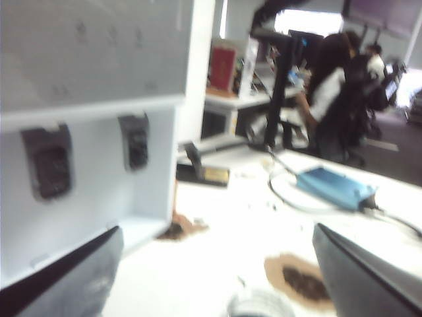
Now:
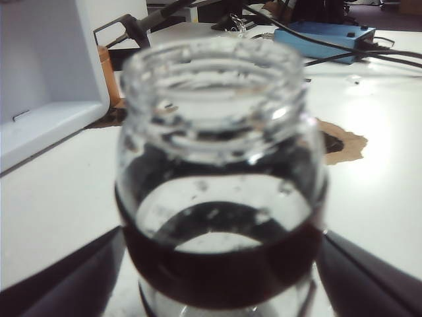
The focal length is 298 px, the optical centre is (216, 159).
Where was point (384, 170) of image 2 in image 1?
out of view
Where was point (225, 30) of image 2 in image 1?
[259, 151]
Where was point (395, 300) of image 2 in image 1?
on the gripper
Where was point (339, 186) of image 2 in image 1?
out of view
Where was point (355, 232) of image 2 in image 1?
out of view
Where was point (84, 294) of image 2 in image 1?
on the gripper
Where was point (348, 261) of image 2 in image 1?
on the gripper
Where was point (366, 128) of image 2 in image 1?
hidden
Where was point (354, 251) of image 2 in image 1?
out of view
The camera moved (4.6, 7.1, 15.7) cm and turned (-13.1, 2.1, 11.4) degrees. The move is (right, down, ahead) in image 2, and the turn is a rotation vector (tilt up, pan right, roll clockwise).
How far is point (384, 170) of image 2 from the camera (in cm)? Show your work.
In image 1: out of view, so can't triangulate
Estimated depth ≈ 24.3 cm
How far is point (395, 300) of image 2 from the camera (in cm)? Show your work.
In image 1: it moves with the camera, so can't triangulate
Estimated depth ≈ 6.5 cm
